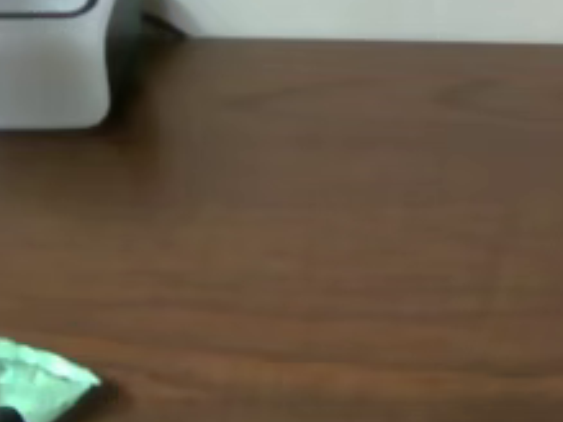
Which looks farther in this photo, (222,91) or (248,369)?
(222,91)

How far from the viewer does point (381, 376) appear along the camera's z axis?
32.8 cm

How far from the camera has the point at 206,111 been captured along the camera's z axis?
0.528 m

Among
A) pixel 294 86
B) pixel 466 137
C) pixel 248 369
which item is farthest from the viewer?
pixel 294 86

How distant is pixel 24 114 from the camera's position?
511mm

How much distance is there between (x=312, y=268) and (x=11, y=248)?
145 millimetres

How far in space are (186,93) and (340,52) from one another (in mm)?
114

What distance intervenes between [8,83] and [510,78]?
0.304 metres

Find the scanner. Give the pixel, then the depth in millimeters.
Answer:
(44, 29), 490 millimeters

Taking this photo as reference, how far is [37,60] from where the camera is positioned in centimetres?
49.1

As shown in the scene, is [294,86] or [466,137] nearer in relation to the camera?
[466,137]

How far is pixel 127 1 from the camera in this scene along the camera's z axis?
1.795 feet

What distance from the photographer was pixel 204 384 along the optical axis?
336mm

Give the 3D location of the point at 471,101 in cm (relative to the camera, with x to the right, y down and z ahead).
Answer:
(12.0, -6.9, 51.1)

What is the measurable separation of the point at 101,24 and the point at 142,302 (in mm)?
185

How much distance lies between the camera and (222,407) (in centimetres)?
32.6

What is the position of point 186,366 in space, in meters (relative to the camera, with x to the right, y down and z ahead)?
(-0.035, 0.061, 0.345)

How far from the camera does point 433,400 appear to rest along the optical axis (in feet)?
1.032
